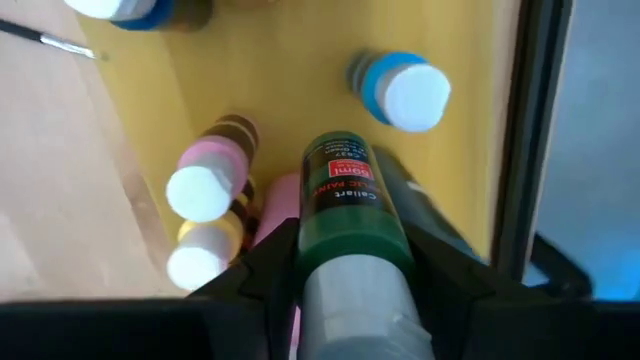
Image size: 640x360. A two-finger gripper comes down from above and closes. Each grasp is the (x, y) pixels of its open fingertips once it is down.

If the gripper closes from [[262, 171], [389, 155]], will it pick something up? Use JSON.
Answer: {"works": false, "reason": "misses"}

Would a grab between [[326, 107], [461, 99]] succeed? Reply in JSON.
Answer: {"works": true}

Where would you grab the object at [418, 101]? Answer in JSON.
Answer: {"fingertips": [[366, 138], [422, 28]]}

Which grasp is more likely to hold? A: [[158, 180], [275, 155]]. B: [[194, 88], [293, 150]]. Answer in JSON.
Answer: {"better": "A", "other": "misses"}

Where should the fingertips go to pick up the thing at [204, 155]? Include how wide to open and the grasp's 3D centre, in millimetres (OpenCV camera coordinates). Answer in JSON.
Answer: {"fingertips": [[166, 135], [261, 194]], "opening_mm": 54, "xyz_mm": [-52, -6, 164]}

